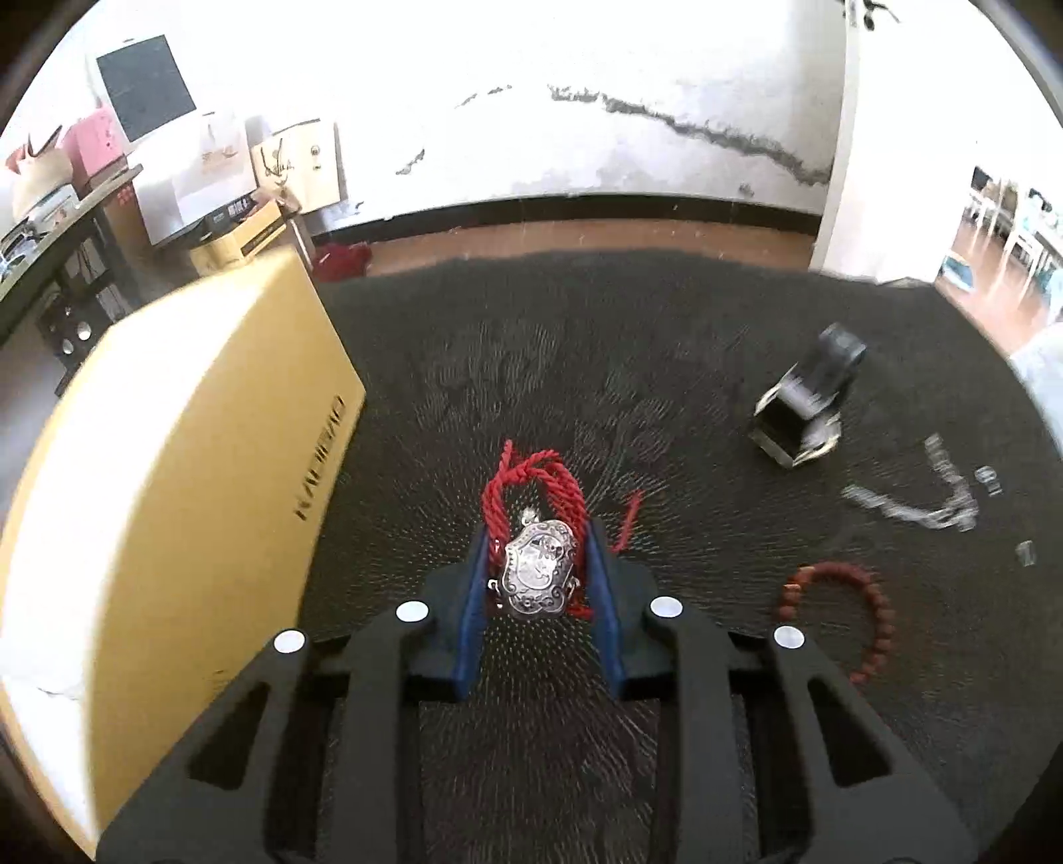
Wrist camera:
Which one is less deep in the scene, the silver pendant at (537, 583) or the dark patterned cloth at (636, 364)?
the silver pendant
What's the actual width across the silver pendant at (537, 583)? In cm, please. No need to be exact.
2 cm
Tell me the distance between the dark patterned cloth at (636, 364) and the silver pendant at (537, 583). In cm, please. No need to be exact.
17 cm
